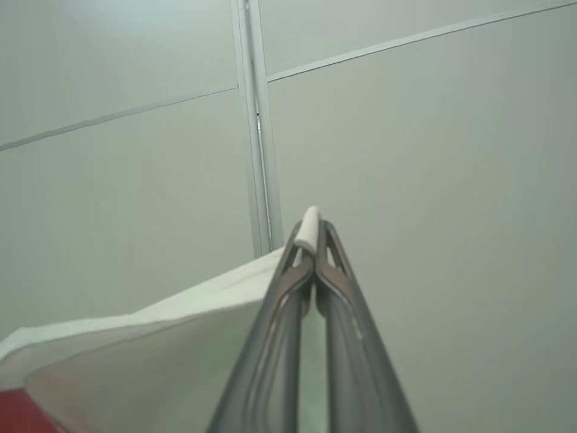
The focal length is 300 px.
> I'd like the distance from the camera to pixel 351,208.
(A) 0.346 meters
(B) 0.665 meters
B
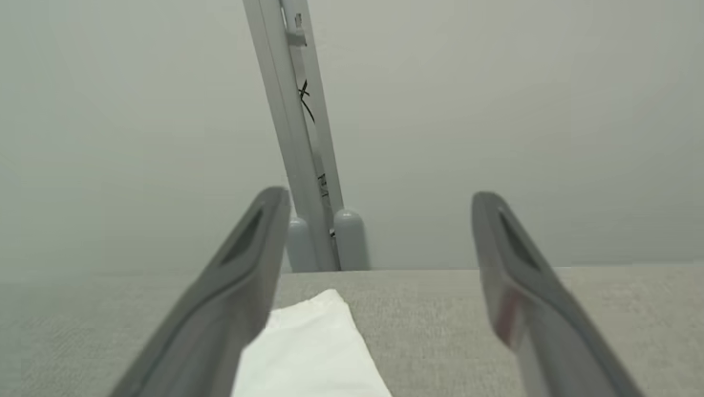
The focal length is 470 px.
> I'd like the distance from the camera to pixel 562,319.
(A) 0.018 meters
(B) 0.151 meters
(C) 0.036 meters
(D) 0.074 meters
D
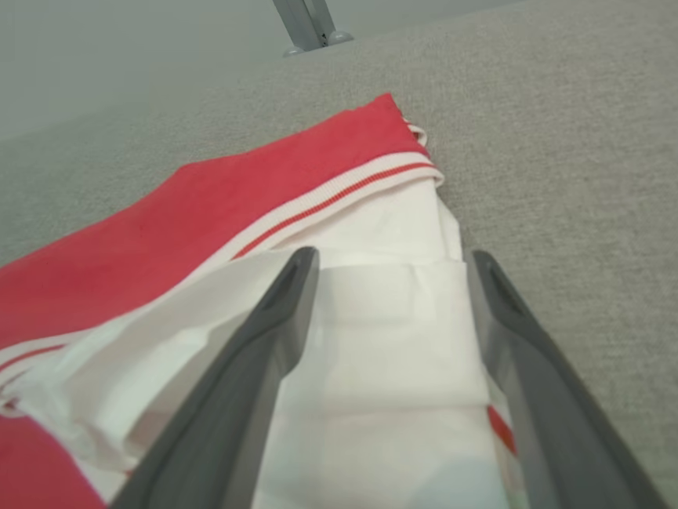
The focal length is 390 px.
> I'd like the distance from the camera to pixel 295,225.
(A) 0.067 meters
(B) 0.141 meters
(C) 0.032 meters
B
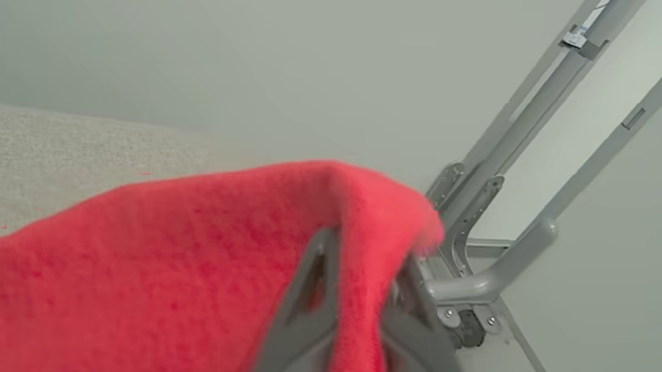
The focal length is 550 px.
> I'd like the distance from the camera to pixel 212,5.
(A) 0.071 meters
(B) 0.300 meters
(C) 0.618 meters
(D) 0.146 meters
C
